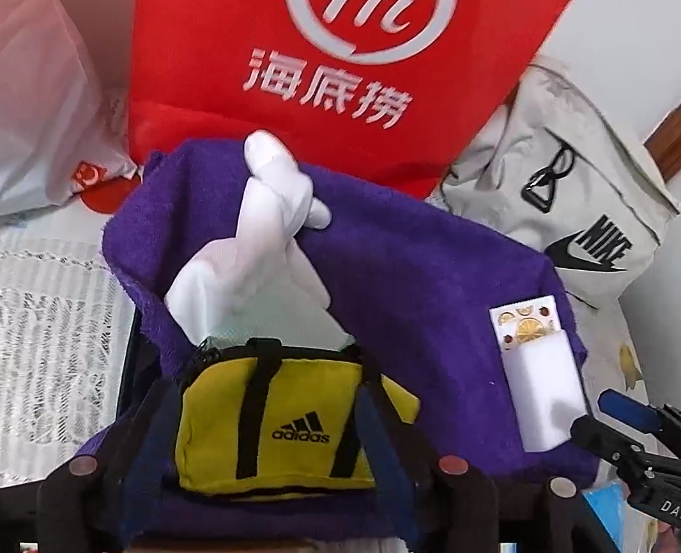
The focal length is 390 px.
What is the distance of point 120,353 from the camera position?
0.172m

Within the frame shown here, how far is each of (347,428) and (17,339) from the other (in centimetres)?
17.1

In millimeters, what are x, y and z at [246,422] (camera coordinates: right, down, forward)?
(-37, 61, 152)

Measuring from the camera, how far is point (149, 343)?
0.154 m

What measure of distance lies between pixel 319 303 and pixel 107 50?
24.1 cm

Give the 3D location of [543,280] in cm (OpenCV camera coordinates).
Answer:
(18.9, 0.2, 32.8)

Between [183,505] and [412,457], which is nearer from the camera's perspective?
[412,457]

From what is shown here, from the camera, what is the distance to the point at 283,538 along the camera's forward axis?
11.6cm

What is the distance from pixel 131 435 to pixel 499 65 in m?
0.253

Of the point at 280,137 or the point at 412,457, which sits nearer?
the point at 412,457

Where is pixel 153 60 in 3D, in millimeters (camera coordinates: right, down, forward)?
(-97, -121, 173)

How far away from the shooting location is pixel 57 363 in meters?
0.152

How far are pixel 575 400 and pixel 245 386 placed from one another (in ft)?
0.803

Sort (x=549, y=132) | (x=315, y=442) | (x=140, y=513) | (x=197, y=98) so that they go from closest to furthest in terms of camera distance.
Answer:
1. (x=140, y=513)
2. (x=315, y=442)
3. (x=197, y=98)
4. (x=549, y=132)

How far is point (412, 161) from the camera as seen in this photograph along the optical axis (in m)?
0.262

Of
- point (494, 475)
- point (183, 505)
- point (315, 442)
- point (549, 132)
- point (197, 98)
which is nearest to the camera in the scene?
point (183, 505)

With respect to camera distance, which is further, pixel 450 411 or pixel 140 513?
pixel 450 411

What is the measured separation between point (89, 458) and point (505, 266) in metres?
0.326

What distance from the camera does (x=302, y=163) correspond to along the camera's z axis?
0.245 metres

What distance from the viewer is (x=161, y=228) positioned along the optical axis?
6.92 inches

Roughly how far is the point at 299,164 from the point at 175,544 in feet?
0.714

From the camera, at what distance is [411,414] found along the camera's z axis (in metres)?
0.171

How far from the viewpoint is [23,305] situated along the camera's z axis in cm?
15.5
